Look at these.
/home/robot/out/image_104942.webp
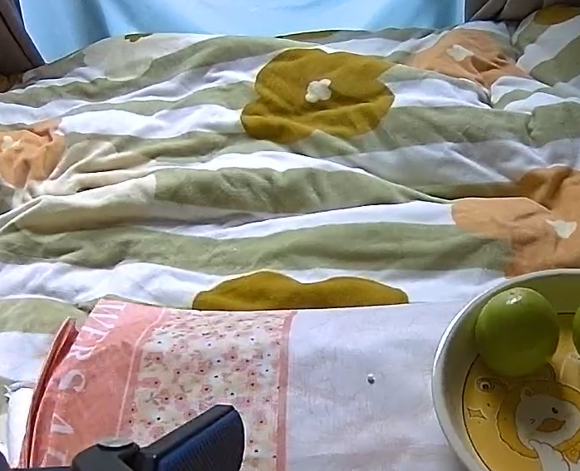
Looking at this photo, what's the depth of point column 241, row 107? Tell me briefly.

Somewhere near 1.064 m.

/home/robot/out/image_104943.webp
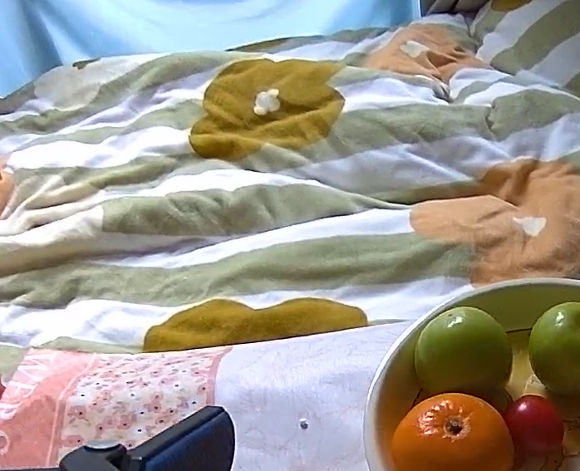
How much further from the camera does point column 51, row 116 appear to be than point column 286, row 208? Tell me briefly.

Point column 51, row 116 is farther by 0.373 m.

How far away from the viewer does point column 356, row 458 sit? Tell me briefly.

Somewhere near 0.327 m.

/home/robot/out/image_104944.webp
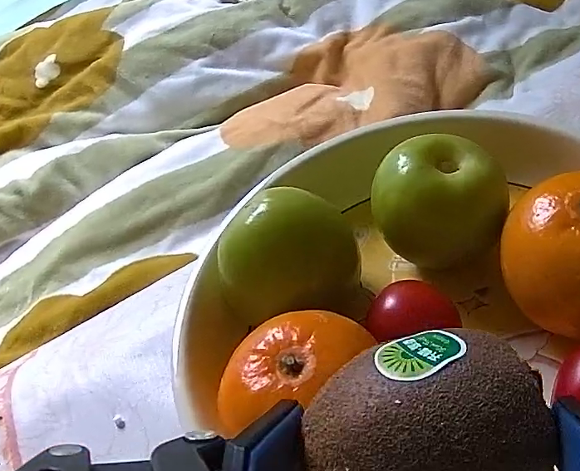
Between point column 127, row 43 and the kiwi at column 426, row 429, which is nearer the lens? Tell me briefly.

The kiwi at column 426, row 429 is closer.

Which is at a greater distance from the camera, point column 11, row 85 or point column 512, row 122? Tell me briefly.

It's point column 11, row 85.

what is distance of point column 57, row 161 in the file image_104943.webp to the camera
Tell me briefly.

Looks like 1.025 m.

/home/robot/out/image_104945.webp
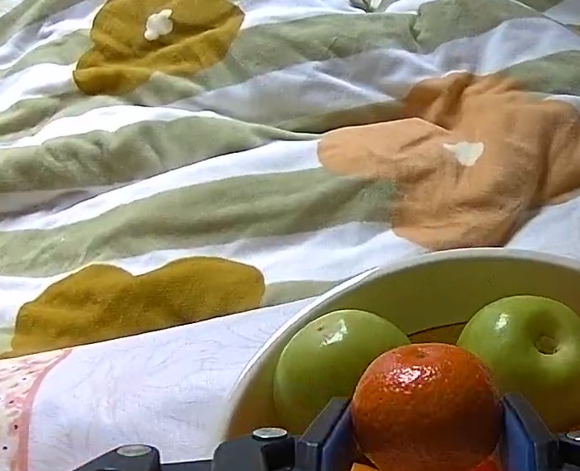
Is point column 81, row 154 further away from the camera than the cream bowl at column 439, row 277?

yes

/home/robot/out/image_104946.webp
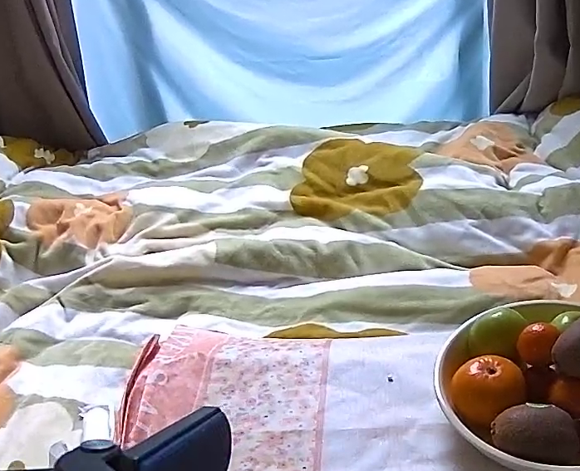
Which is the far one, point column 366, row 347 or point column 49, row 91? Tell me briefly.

Point column 49, row 91 is deeper.

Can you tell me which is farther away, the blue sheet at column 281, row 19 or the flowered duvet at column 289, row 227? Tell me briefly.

The blue sheet, I'd say.

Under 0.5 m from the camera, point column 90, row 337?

no

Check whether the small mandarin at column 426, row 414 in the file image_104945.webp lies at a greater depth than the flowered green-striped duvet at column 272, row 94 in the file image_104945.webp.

no

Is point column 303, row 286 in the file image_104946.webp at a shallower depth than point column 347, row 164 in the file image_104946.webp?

yes

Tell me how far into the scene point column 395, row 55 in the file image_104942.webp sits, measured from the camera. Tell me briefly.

The camera is 1.205 m from point column 395, row 55 in the file image_104942.webp.

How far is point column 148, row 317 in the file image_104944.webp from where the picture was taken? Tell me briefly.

The camera is 0.289 m from point column 148, row 317 in the file image_104944.webp.

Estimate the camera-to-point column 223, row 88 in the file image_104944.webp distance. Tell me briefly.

0.712 m, roughly.

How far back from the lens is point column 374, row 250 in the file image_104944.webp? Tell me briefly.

Maybe 0.264 m.

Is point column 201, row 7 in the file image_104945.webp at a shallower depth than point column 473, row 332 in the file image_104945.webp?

no

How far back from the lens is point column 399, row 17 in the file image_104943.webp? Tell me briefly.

1.465 m.

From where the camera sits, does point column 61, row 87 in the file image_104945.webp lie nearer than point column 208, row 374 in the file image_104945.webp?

no

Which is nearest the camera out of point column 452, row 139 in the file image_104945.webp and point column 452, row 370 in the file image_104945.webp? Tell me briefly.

Going with point column 452, row 370 in the file image_104945.webp.

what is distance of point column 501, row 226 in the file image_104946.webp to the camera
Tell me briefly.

Around 1.000 m.

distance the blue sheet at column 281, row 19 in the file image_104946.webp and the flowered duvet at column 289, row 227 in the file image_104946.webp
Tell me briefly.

Somewhere around 0.783 m.

